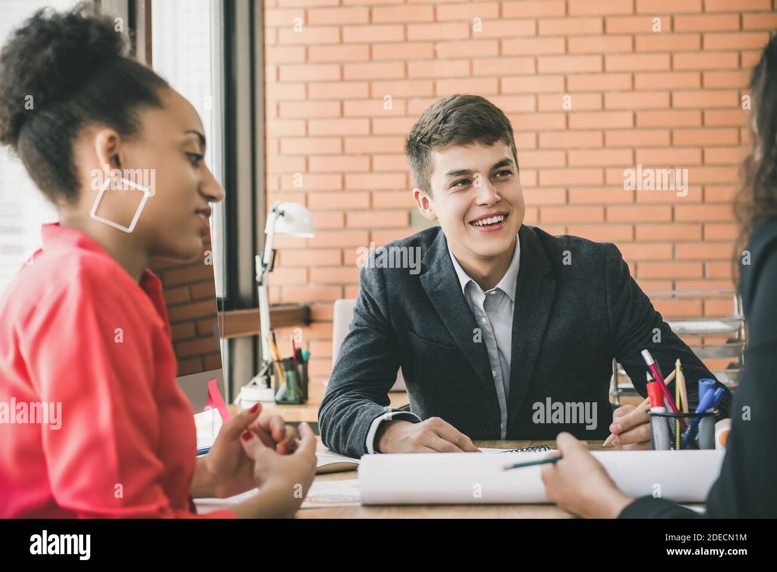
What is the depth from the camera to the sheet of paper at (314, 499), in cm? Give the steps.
Edge pixels: (194, 501), (359, 492)
Actual size across the view ~ 20.9 cm
Apparent size = sqrt((359 - 194)**2 + (501 - 492)**2) = 165 px
Focal length ~ 700 px
Distance = focal length * actual size / apparent size = 700 * 20.9 / 165 = 88.7 cm
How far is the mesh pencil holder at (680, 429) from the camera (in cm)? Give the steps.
Edge pixels: (650, 429), (715, 431)
Actual size across the view ~ 8.6 cm
Apparent size = sqrt((715 - 650)**2 + (431 - 429)**2) = 65 px
Distance = focal length * actual size / apparent size = 700 * 8.6 / 65 = 92.6 cm
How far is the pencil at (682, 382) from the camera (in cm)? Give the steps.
Edge pixels: (676, 360), (684, 413)
Actual size across the view ~ 7.9 cm
Apparent size = sqrt((684 - 676)**2 + (413 - 360)**2) = 54 px
Distance = focal length * actual size / apparent size = 700 * 7.9 / 54 = 102.4 cm
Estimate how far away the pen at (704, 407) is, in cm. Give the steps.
Edge pixels: (709, 380), (687, 448)
Actual size across the view ~ 9.7 cm
Apparent size = sqrt((709 - 687)**2 + (448 - 380)**2) = 71 px
Distance = focal length * actual size / apparent size = 700 * 9.7 / 71 = 95.6 cm
